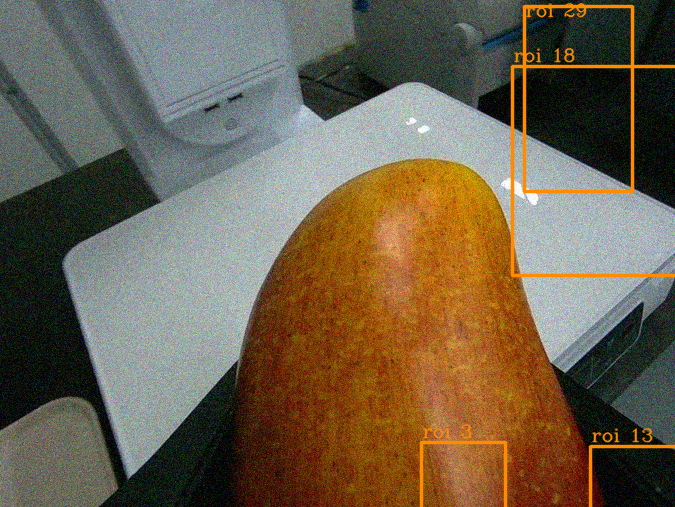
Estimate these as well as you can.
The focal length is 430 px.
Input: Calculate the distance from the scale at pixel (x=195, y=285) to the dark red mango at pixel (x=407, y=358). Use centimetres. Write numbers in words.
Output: Twenty-five centimetres
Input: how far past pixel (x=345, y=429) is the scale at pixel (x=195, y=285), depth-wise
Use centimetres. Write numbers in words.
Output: Twenty-two centimetres
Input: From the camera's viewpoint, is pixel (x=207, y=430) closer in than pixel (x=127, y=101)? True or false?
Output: True
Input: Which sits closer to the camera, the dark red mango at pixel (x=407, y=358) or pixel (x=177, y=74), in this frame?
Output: The dark red mango at pixel (x=407, y=358)
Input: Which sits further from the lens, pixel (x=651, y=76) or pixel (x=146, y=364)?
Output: Pixel (x=651, y=76)
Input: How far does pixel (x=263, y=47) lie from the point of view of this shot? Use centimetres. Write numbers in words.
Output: Thirty-six centimetres
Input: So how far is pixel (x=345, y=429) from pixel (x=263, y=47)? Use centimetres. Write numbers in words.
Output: Thirty-seven centimetres
